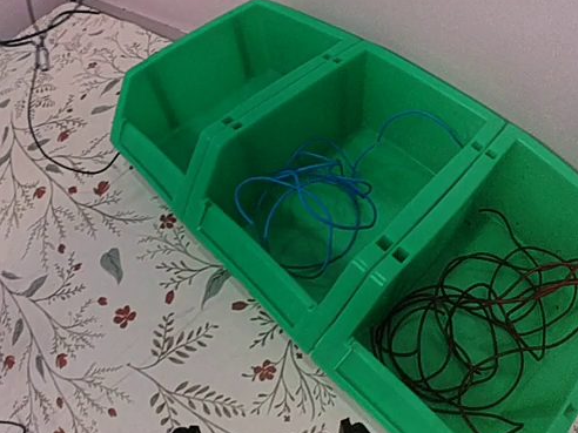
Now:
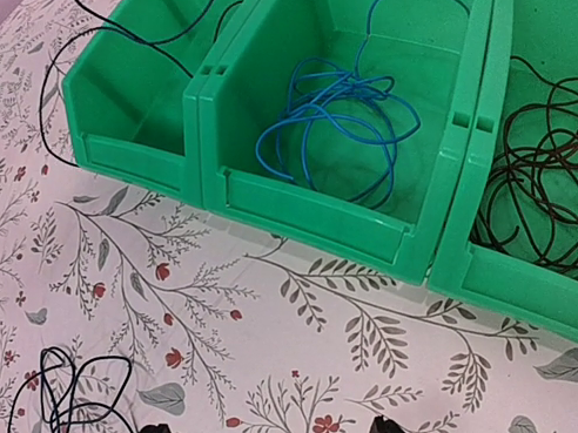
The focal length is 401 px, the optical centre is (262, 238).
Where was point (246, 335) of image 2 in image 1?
[118, 431]
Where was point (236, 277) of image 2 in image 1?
[117, 381]
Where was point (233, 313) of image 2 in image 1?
[110, 411]
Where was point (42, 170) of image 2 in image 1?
out of view
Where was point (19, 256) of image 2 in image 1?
out of view
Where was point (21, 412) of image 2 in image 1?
out of view
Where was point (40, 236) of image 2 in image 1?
out of view
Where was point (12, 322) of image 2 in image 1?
out of view
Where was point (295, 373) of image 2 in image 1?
out of view
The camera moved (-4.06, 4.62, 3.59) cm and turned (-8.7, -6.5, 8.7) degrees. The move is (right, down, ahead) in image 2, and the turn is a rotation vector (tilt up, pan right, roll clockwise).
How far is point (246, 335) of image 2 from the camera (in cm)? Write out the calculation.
Match in image 1: (118, 431)
Lens distortion: too large to triangulate
Depth ≈ 21.9 cm
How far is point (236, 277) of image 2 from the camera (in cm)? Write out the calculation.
Match in image 1: (117, 381)
Lens distortion: too large to triangulate
Depth ≈ 23.2 cm
